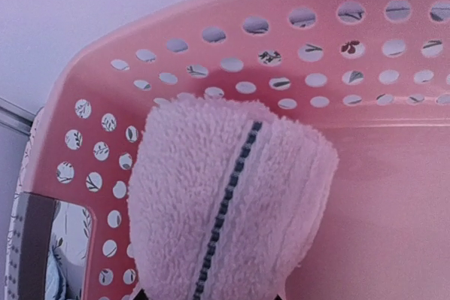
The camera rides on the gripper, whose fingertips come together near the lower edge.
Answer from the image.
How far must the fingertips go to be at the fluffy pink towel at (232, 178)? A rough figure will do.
6 cm
